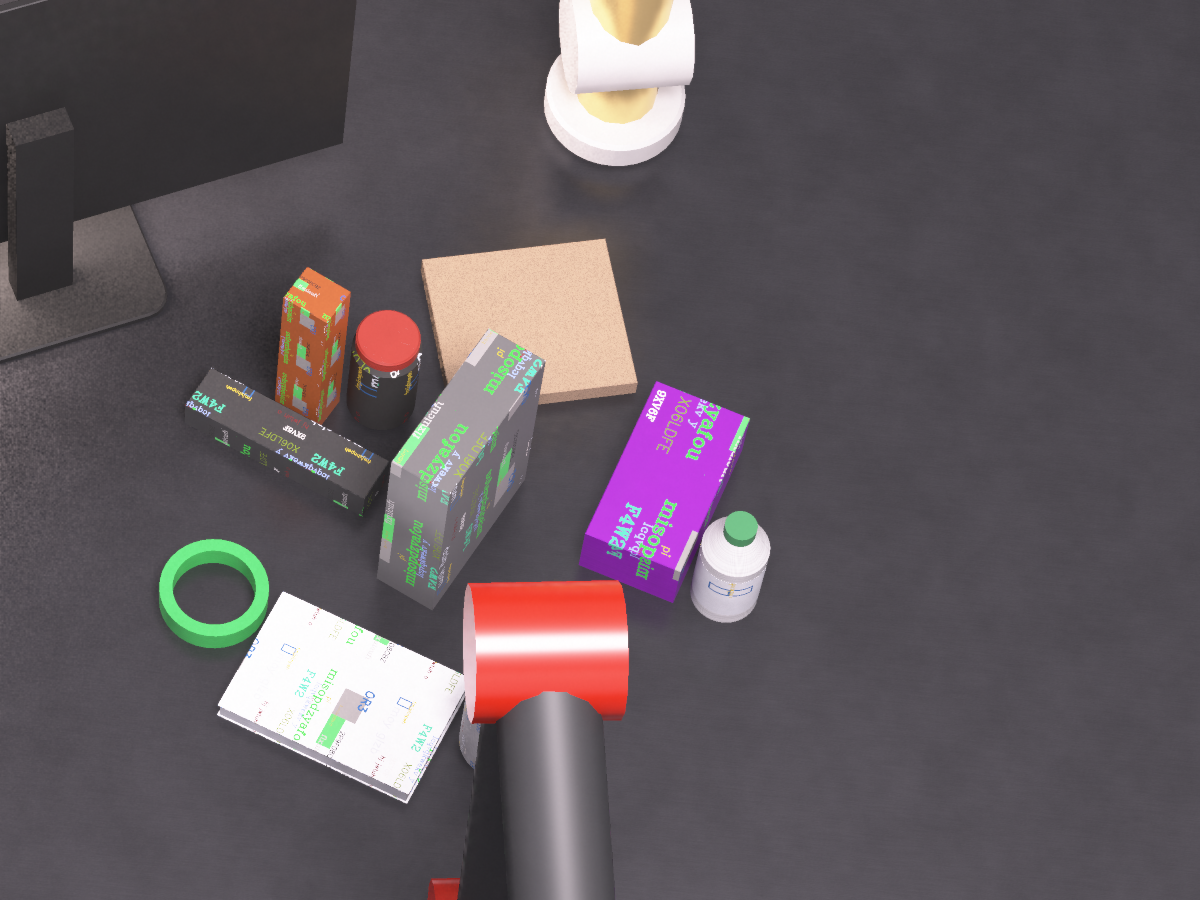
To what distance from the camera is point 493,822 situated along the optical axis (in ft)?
13.02

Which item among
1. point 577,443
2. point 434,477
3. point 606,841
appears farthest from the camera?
point 577,443

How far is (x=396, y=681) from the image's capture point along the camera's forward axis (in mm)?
4444

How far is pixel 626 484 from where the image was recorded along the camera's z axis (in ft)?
14.82

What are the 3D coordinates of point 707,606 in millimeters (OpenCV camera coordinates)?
(99, 144, 4513)

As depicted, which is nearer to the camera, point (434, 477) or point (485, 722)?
point (485, 722)

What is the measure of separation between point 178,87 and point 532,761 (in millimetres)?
947

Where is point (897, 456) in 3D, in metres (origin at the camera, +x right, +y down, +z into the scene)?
(0.281, 0.006, 4.634)

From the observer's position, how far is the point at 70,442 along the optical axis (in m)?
4.55

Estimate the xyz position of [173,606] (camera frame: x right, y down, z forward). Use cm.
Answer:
(-38.7, 14.2, 445.5)

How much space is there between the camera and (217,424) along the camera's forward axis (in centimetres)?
454.4

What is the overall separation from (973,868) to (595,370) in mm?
598

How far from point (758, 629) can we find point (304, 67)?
26.17 inches

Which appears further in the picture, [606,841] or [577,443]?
[577,443]

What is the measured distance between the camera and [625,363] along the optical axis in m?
4.63

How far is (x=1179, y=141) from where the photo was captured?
15.880 ft

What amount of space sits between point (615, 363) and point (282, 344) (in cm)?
33.6

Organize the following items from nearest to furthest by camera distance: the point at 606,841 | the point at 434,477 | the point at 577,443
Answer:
the point at 606,841 → the point at 434,477 → the point at 577,443

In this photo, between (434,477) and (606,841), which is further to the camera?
(434,477)

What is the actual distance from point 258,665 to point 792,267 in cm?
68.1

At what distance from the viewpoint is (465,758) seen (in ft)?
14.52

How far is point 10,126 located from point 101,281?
28.3cm

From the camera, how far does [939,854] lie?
4436 mm
